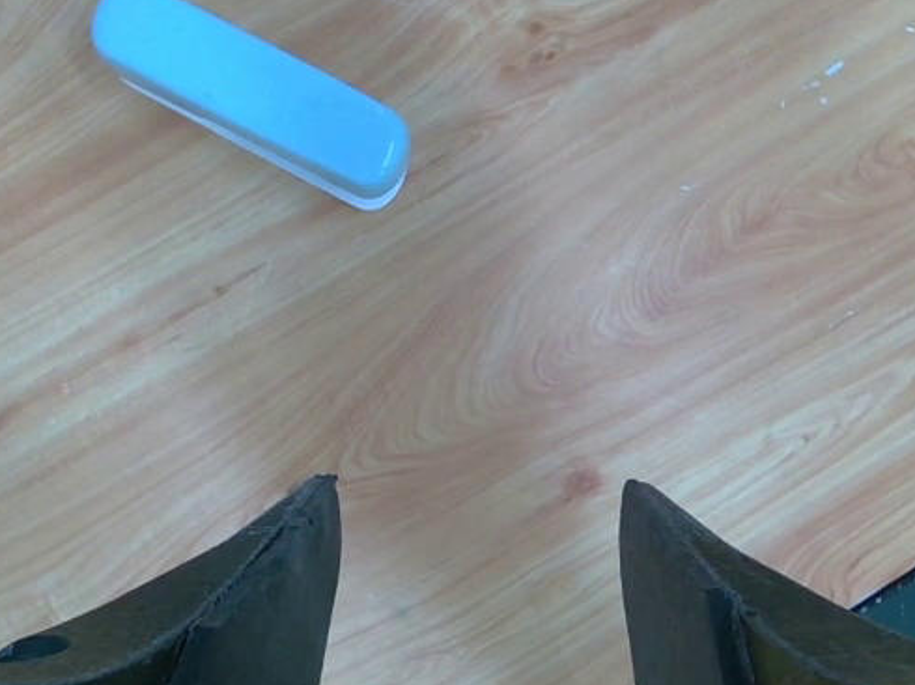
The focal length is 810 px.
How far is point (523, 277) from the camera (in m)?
0.32
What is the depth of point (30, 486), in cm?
29.2
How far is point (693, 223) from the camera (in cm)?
32.4
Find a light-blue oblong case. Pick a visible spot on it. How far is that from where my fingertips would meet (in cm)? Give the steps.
Where the fingertips would meet: at (477, 496), depth ≈ 14.9 cm
Light-blue oblong case: at (249, 92), depth ≈ 24.7 cm
Forward = object depth - fingertip depth = 24.7 - 14.9 = 9.8 cm
Right of the fingertips ≈ -7.1 cm
Down from the fingertips ≈ -11.2 cm
Total distance = √(forward² + right² + down²) = √(9.8² + (-7.1)² + (-11.2)²) = 16.5 cm
